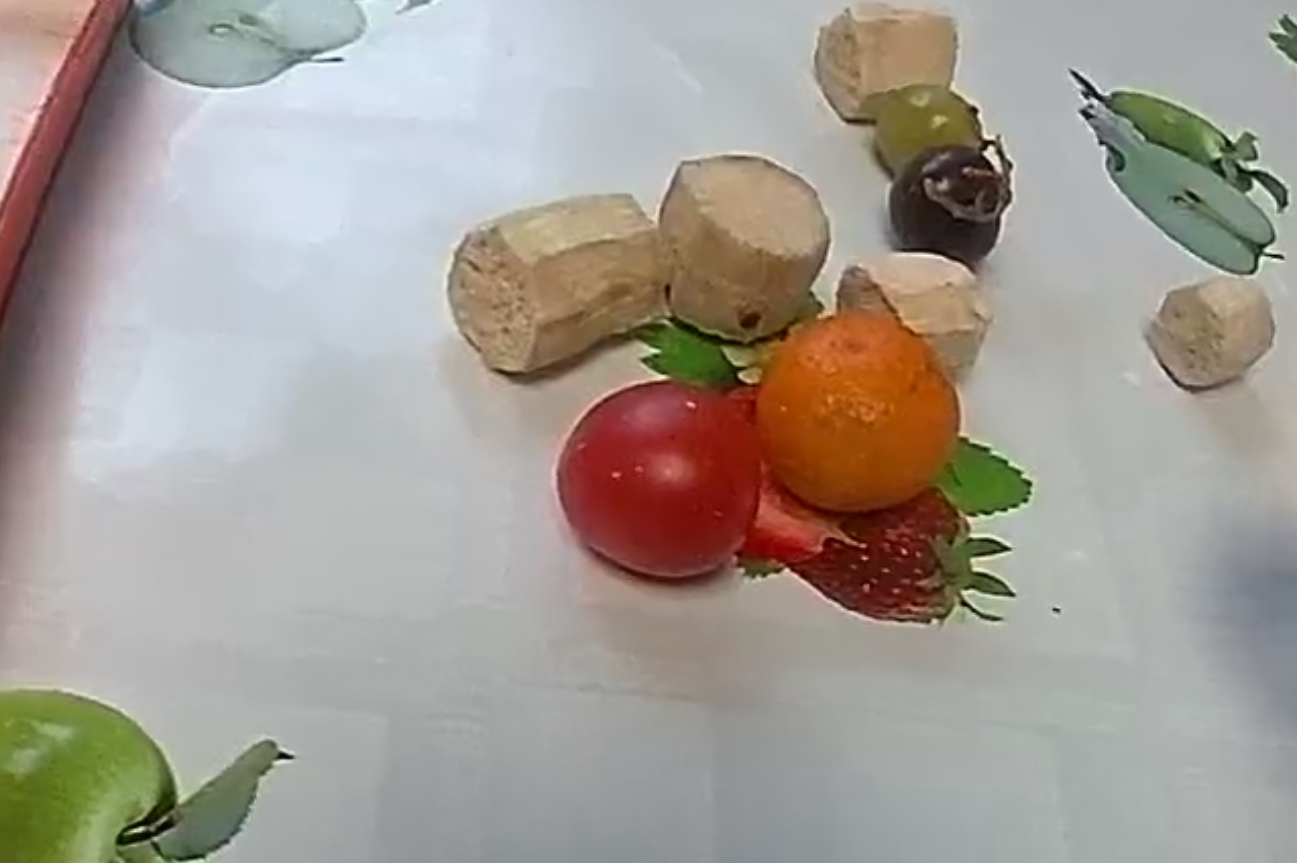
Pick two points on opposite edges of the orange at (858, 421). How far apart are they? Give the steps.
Real size ≈ 3.5 cm
Opposite edges: (858, 314), (858, 511)
Apparent size = 511 - 314 = 197 px
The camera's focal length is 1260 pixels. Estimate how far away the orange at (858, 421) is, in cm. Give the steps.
Distance from the camera = focal length · real size / apparent size = 1260 · 3.5 / 197 = 22.4 cm
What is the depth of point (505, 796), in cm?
18.4
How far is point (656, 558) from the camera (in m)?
0.20
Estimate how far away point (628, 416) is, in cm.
19.7
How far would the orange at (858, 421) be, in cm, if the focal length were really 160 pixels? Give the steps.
Distance from the camera = focal length · real size / apparent size = 160 · 3.5 / 197 = 2.8 cm
